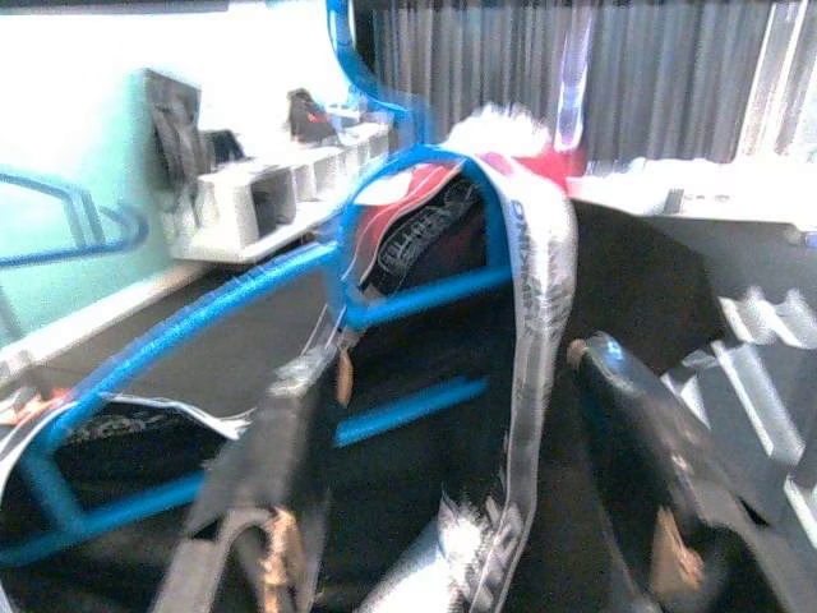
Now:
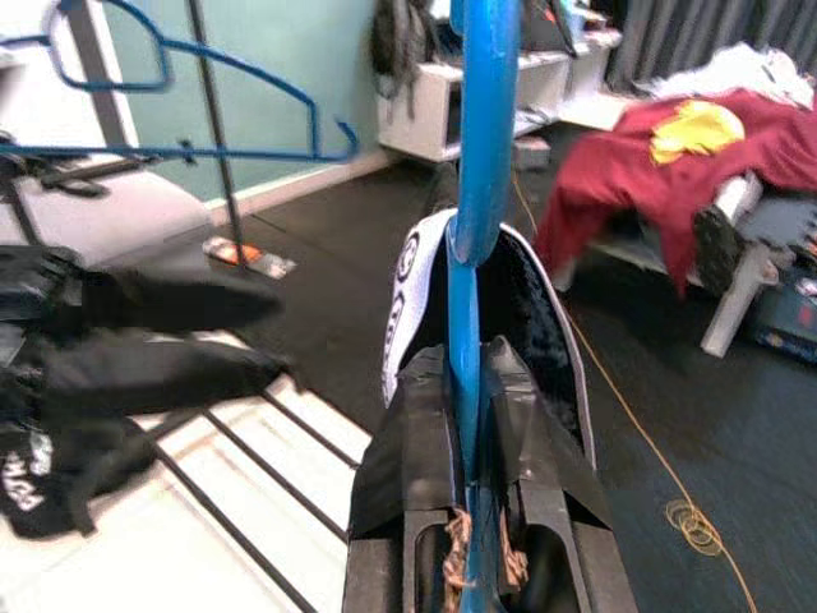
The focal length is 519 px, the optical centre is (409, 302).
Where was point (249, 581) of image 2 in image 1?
out of view
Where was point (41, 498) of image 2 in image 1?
out of view
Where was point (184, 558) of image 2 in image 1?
out of view
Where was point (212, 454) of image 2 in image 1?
out of view
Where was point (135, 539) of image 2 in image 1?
out of view
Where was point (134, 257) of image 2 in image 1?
out of view
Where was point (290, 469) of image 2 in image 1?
out of view
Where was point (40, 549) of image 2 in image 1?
out of view
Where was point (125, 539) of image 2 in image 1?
out of view
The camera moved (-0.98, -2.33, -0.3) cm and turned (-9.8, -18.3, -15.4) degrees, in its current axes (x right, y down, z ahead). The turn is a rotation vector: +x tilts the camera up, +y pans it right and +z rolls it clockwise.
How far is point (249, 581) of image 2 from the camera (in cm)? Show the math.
In image 1: out of view, so can't triangulate
Estimated depth ≈ 85.8 cm
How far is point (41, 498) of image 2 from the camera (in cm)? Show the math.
In image 1: out of view, so can't triangulate
Estimated depth ≈ 92.6 cm
